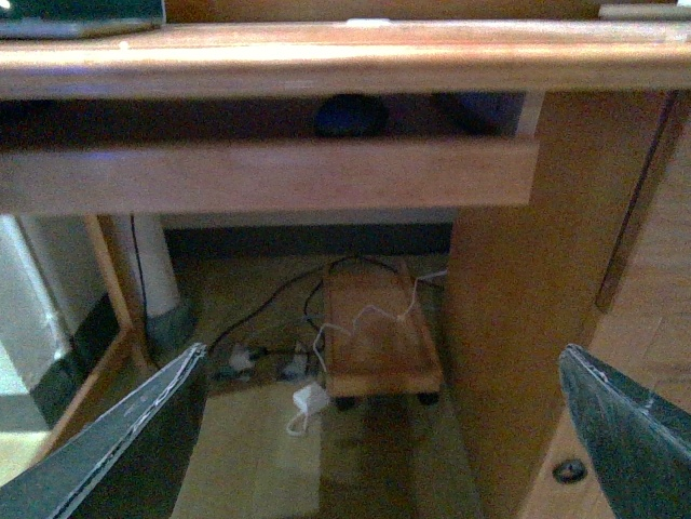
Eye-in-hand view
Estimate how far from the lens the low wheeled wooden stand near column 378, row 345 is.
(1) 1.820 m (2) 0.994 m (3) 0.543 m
2
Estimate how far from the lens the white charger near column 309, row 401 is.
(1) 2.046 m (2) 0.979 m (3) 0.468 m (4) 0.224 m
2
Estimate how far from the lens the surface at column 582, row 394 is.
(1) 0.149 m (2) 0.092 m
2
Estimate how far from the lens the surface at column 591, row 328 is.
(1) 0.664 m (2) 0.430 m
2
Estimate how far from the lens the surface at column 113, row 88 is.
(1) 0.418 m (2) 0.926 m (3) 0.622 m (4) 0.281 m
4
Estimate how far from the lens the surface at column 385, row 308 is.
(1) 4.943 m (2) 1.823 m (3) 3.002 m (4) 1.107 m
4
